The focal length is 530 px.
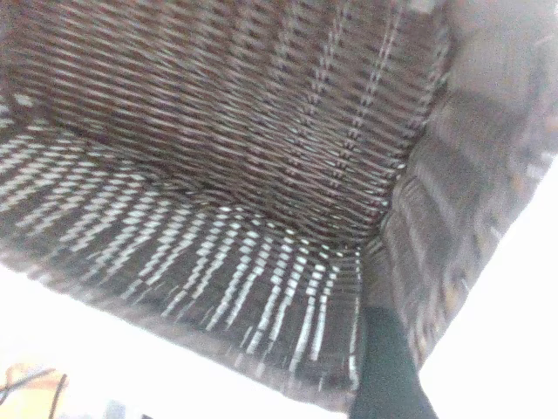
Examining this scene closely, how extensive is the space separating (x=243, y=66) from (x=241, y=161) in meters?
0.054

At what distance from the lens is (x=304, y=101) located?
0.949 ft

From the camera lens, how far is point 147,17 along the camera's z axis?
0.296m

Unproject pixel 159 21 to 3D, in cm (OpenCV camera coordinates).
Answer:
(-6.3, -10.7, 29.6)

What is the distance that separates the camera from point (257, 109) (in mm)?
298

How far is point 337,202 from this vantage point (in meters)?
0.302

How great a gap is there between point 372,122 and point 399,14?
55 mm

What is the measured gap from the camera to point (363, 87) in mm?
279

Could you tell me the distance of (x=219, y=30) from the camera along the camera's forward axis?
0.948 ft

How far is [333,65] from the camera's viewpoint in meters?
0.279

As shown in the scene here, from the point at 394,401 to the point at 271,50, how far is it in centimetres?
23.1

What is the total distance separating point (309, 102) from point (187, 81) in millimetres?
72

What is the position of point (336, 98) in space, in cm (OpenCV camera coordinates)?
(3.4, -6.2, 28.4)

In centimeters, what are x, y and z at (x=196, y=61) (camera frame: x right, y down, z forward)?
(-4.3, -8.6, 29.9)

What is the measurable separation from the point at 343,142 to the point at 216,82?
0.260 ft

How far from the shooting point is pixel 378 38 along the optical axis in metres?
0.268

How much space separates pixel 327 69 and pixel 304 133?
0.036m

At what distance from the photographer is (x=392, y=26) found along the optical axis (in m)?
0.264
